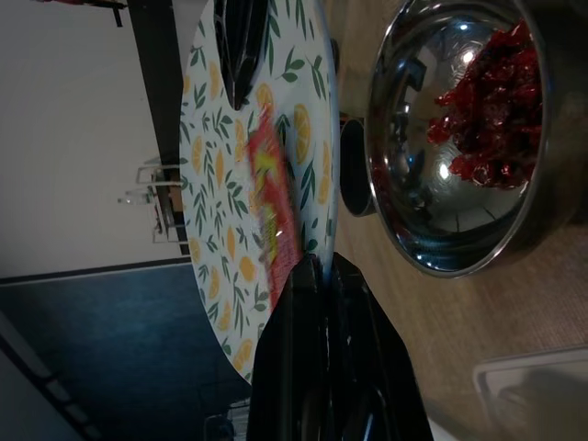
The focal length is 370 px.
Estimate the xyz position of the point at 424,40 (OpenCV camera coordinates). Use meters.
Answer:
(0.082, -0.116, 0.236)

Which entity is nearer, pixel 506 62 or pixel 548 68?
pixel 548 68

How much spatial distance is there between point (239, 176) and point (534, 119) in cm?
15.4

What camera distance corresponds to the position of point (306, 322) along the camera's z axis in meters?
0.075

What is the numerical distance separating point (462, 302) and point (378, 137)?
149 millimetres

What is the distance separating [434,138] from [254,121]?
15.1 centimetres

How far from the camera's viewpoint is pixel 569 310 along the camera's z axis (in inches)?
8.10

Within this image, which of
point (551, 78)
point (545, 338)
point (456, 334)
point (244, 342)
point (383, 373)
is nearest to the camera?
point (383, 373)

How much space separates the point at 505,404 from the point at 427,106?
225 millimetres

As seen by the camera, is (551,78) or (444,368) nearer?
(551,78)

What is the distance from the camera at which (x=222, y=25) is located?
171mm

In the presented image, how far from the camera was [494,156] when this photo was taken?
21.4 cm

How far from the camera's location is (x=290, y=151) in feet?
0.449

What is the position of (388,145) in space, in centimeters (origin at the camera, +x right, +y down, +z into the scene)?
(7.1, -5.8, 28.7)

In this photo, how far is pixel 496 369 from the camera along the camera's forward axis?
0.268 m

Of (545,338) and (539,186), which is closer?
(539,186)

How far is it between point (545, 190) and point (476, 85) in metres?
0.086

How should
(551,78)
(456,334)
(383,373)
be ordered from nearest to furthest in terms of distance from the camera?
(383,373) → (551,78) → (456,334)

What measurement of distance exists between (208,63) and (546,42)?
161mm

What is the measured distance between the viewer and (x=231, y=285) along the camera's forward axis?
19.9 cm

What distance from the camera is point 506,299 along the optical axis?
24.8 centimetres

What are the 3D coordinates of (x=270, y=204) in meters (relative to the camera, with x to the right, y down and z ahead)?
(-0.011, -0.006, 0.147)

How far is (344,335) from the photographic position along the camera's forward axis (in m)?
0.072
